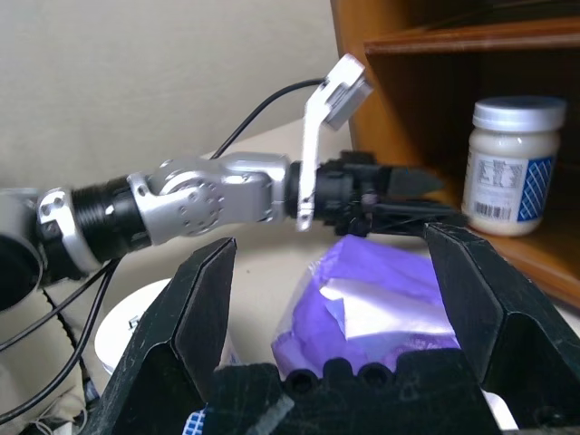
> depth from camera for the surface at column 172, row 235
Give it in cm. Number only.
25.7
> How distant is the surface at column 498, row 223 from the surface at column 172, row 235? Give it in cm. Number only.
23.6
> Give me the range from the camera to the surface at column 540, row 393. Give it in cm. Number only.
6.3
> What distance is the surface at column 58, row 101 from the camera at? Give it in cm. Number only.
78.5
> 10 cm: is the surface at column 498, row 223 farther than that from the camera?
yes
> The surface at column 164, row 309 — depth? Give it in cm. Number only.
7.3
